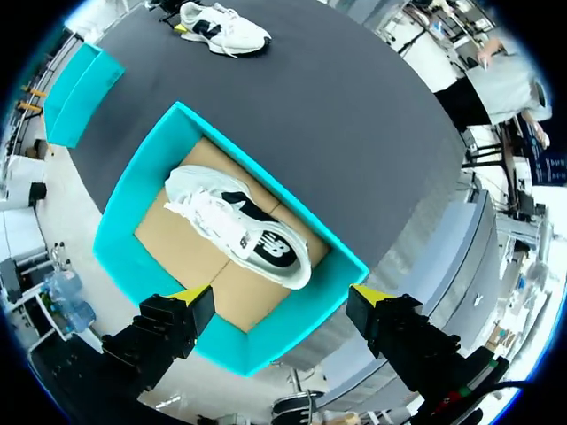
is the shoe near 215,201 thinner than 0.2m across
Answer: yes
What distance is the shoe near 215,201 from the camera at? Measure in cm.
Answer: It's 25.8cm away.
